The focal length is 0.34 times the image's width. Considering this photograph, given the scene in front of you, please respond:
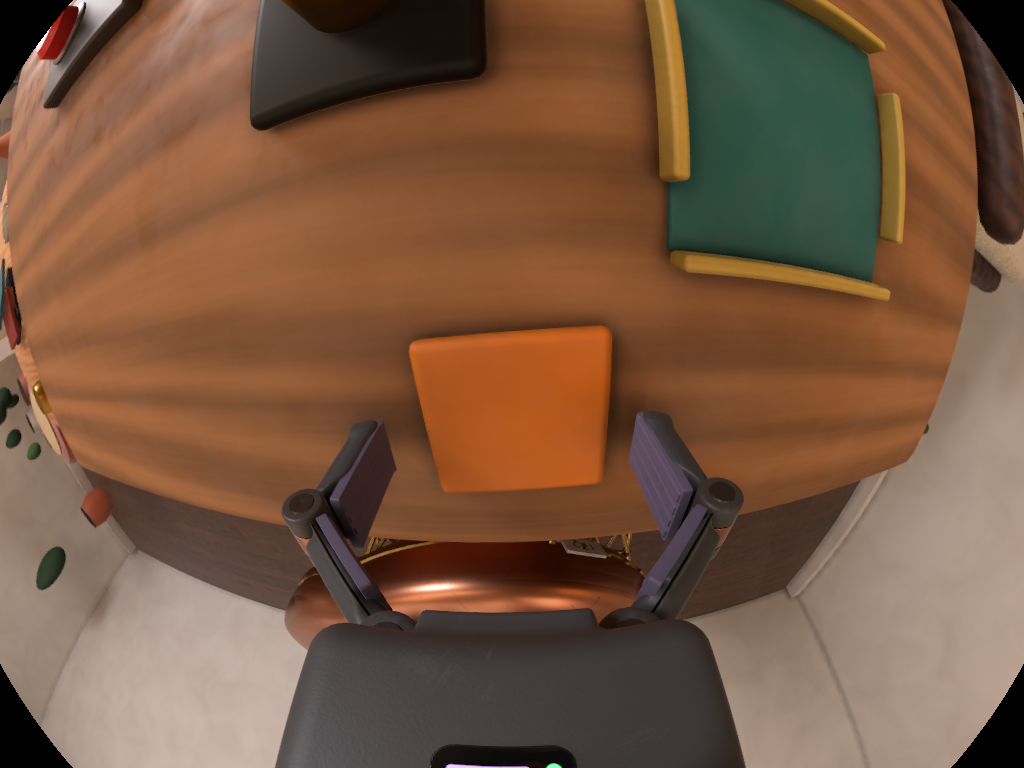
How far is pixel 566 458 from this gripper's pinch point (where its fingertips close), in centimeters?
2.7

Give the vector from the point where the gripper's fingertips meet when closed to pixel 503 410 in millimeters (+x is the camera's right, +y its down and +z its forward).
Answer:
(-3, -13, -1)

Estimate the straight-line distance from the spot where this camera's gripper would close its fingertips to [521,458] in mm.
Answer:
14

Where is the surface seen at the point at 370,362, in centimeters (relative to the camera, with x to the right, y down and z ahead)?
(-5.7, -0.9, 13.3)

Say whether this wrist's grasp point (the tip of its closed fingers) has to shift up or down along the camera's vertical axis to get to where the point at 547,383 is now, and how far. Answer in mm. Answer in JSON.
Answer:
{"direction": "up", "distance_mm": 23}

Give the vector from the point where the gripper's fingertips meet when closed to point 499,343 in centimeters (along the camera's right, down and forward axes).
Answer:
(-0.4, -3.7, -1.3)

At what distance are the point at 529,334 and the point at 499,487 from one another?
7.2 centimetres

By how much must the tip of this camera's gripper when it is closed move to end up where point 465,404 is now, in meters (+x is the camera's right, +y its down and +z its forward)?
(-0.017, -0.015, -0.002)

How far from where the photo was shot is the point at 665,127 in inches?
3.26

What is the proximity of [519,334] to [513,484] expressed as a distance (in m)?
0.07

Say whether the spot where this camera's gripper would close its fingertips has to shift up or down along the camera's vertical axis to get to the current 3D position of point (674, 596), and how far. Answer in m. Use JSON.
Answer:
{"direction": "down", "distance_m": 0.027}

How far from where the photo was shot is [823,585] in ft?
5.17

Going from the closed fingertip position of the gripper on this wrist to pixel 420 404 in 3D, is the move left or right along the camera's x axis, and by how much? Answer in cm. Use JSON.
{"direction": "left", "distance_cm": 3.7}

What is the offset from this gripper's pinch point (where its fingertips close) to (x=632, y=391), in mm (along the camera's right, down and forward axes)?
(50, -20, 5)

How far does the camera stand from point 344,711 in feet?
0.10

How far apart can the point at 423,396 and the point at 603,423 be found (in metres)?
0.07

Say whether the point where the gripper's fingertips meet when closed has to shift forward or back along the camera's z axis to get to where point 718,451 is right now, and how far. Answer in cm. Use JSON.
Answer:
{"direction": "forward", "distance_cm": 2.1}

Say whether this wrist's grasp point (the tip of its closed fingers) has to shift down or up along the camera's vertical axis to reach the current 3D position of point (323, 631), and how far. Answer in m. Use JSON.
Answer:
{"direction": "down", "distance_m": 0.020}

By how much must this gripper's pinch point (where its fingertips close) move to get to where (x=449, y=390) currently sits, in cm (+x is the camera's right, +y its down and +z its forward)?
(-2.3, -2.0, -0.5)

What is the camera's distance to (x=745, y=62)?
7.1 centimetres
